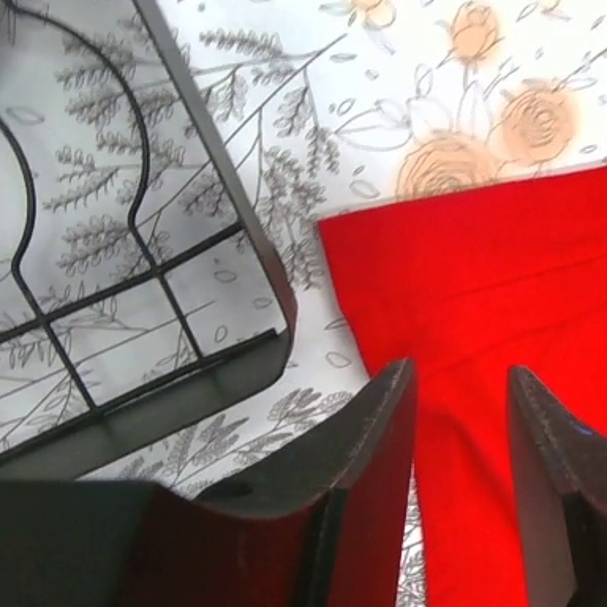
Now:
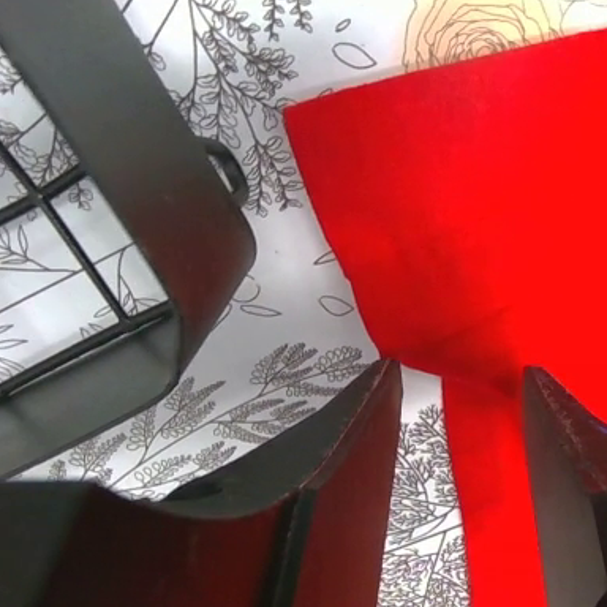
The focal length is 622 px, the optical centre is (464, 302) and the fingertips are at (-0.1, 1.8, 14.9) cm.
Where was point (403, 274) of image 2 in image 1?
[390, 336]
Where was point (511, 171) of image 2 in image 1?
[465, 267]
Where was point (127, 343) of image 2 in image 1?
[196, 378]
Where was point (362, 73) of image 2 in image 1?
[369, 200]
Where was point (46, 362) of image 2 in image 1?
[134, 391]
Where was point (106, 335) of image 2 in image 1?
[182, 371]
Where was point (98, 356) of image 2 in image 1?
[176, 386]
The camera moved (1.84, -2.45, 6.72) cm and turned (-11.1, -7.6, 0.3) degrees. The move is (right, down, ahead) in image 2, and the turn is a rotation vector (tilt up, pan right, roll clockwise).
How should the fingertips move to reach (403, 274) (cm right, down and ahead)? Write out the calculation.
Match in image 1: (390, 336)
Lens distortion: small
Corrected for the turn = (390, 336) rotated by (11.1, 7.6, -0.3) degrees = (473, 215)
Parallax in x = 473 - 403 = 70 px
Pixels from centre = 473 - 464 = 9 px
Depth = (focal length * move right - pixels from centre * move ahead) / parallax = (622 * 1.84 - 9 * 6.72) / 70 = (1144.48 - 60.48) / 70 = 1084 / 70 = 15.5 cm
Right of the camera = (x - centre x) * depth / focal length = (403 - 464) * 15.5 / 622 = -1.5 cm
Down from the camera = (y - centre y) * depth / focal length = (274 - 302) * 15.5 / 622 = -0.7 cm
Offset = (right, down, depth) - fingertips = (-1.5, -0.7, 15.5) - (-0.1, 1.8, 14.9) = (-1.4, -2.5, 0.6) cm
Between the fingers? no
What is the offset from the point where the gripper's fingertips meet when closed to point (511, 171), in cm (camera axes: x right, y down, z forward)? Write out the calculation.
Match in image 1: (465, 267)
Lens distortion: small
Corrected for the turn = (465, 267) rotated by (11.1, 7.6, -0.3) degrees = (549, 142)
Parallax in x = 549 - 511 = 38 px
Pixels from centre = 549 - 464 = 85 px
Depth = (focal length * move right - pixels from centre * move ahead) / parallax = (622 * 1.84 - 85 * 6.72) / 38 = (1144.48 - 571.2) / 38 = 573.28 / 38 = 15.1 cm
Right of the camera = (x - centre x) * depth / focal length = (511 - 464) * 15.1 / 622 = 1.1 cm
Down from the camera = (y - centre y) * depth / focal length = (171 - 302) * 15.1 / 622 = -3.2 cm
Offset = (right, down, depth) - fingertips = (1.1, -3.2, 15.1) - (-0.1, 1.8, 14.9) = (1.2, -5.0, 0.2) cm
Between the fingers? no
